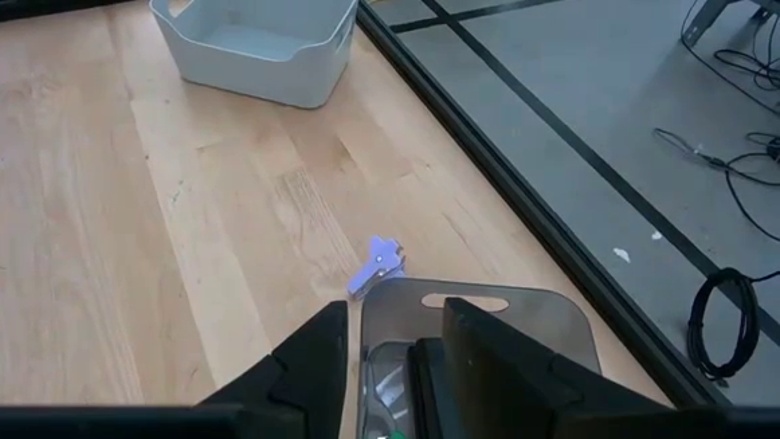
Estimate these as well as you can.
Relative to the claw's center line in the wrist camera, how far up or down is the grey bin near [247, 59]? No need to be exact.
3 in up
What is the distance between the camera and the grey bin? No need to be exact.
17 in
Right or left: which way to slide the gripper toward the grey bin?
left
